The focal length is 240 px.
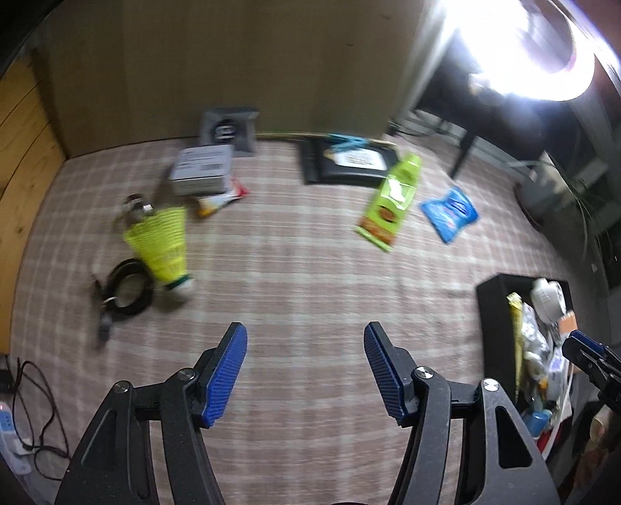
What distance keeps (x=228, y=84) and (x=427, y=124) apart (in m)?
0.396

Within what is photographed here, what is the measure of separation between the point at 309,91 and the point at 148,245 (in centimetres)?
25.7

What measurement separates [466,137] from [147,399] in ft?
1.593

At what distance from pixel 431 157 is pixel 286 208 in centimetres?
29.3

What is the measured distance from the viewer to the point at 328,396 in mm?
190

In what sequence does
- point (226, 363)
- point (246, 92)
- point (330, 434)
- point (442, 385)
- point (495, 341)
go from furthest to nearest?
1. point (246, 92)
2. point (495, 341)
3. point (330, 434)
4. point (226, 363)
5. point (442, 385)

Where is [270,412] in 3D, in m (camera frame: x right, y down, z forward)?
(-0.031, 0.129, 0.176)

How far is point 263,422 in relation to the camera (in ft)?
0.563

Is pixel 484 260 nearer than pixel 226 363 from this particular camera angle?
No

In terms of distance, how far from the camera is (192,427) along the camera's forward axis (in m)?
0.051

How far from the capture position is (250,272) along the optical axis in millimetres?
223

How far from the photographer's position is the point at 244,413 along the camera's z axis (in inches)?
6.78

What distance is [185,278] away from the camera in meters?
0.188

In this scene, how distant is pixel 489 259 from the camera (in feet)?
0.946

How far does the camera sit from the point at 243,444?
0.160 meters

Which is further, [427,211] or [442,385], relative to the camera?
[427,211]

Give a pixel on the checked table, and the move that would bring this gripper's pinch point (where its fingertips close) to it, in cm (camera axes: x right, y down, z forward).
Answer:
(295, 264), offset (-1.1, -3.4, 10.3)

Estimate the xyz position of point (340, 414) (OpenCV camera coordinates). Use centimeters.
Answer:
(3.0, 13.7, 18.4)
